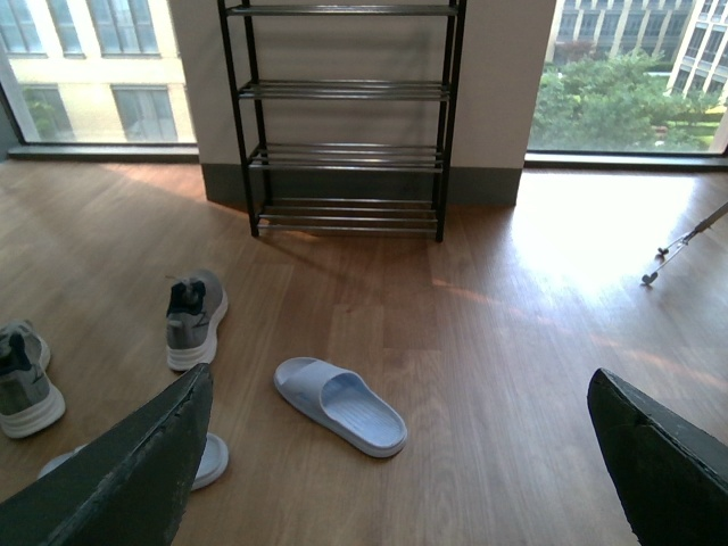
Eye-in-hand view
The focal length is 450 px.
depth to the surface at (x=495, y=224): 4.2 feet
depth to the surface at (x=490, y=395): 2.5 feet
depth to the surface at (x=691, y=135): 5.7 feet
